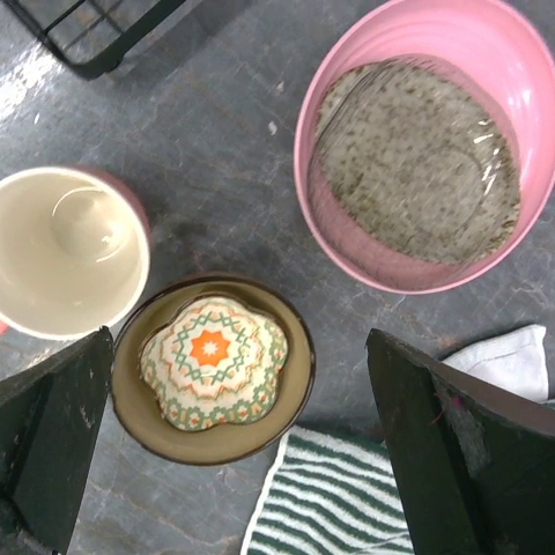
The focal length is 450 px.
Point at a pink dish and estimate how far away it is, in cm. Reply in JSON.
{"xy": [480, 35], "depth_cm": 30.0}
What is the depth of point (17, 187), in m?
0.207
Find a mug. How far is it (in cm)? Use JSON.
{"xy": [58, 243], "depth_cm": 29.8}
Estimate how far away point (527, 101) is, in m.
0.319
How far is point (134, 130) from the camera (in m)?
0.295
